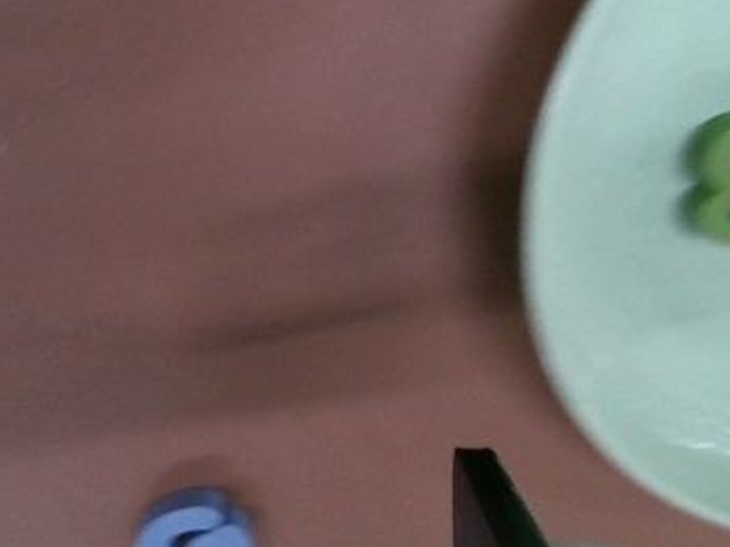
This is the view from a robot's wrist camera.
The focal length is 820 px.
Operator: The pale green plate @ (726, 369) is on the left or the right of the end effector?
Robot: right
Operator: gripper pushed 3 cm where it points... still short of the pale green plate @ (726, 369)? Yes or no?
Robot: Yes.
